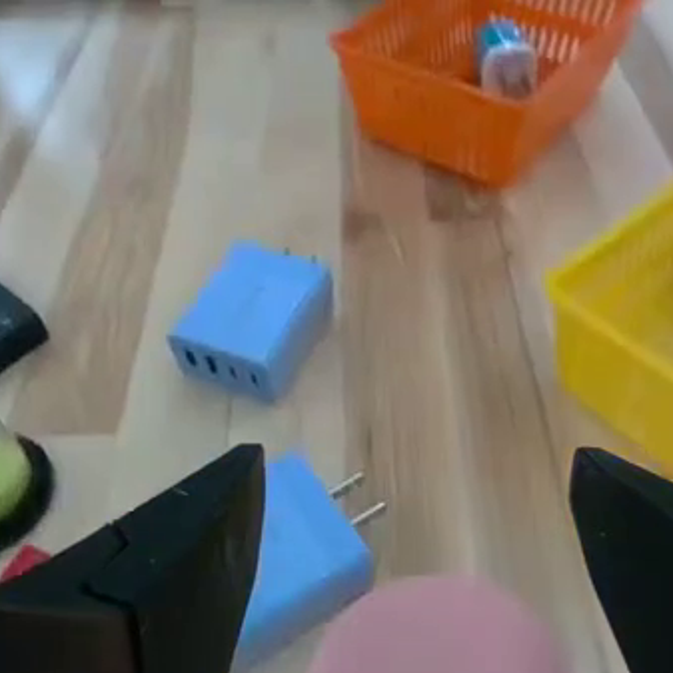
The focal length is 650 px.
Q1. Planning a pinch grasp on the blue charger near [248, 330]: how wide is it? Reply in plain English.
A1. 4.9 cm or so.

